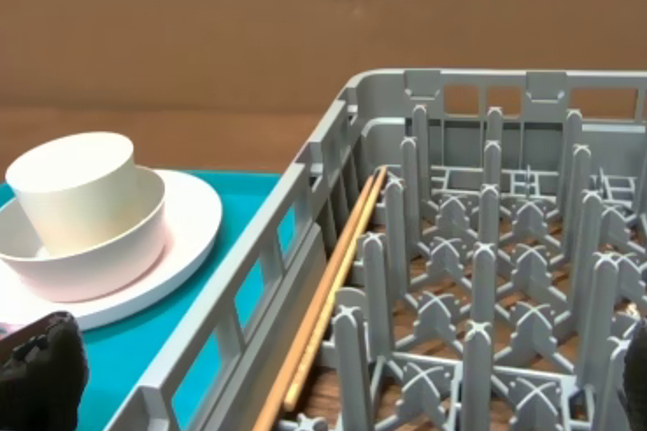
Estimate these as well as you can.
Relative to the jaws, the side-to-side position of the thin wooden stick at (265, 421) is 0.040 meters to the left.
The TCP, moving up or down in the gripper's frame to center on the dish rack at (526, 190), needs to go 0.149 meters down.
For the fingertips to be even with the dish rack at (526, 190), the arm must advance 0.312 meters.
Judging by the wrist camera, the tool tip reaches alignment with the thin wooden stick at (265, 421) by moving down.
